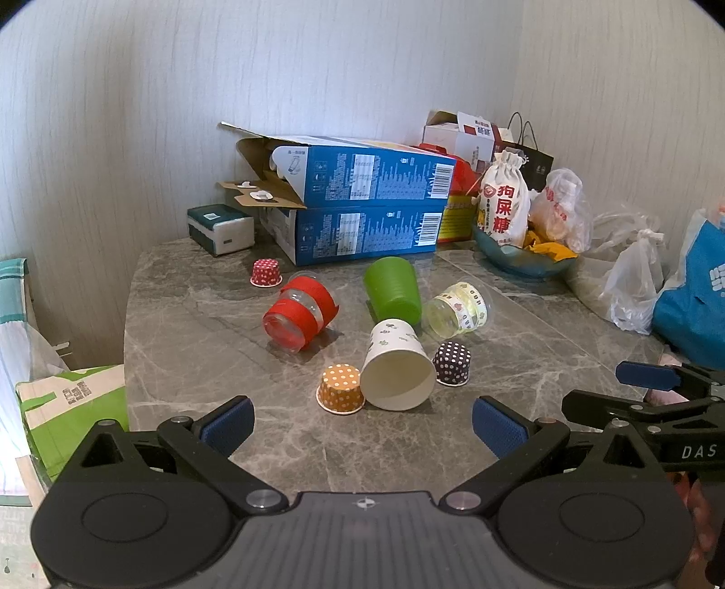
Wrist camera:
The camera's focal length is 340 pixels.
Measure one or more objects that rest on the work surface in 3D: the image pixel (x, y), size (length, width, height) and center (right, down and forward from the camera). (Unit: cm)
1. orange polka dot cupcake liner: [339, 392], [3.8, 3.8, 2.9], [-2.2, 9.0, 30.8] cm
2. white paper cup: [397, 374], [7.0, 6.7, 6.7], [3.4, 6.6, 32.4] cm

